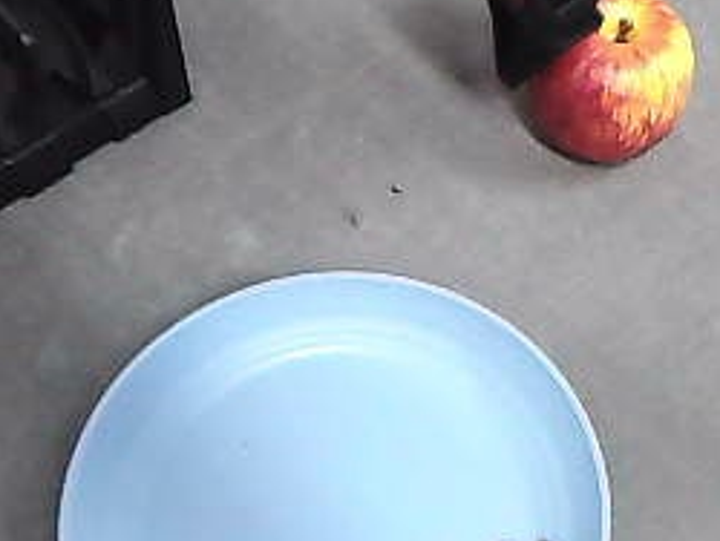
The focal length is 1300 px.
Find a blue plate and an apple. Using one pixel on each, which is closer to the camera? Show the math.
Blue plate: pixel (318, 450), depth ≈ 51.0 cm
Apple: pixel (606, 99), depth ≈ 56.2 cm
Compare the depths: 51.0 < 56.2
Answer: blue plate
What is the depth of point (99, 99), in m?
0.56
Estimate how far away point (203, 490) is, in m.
0.50
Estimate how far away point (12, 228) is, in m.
0.55
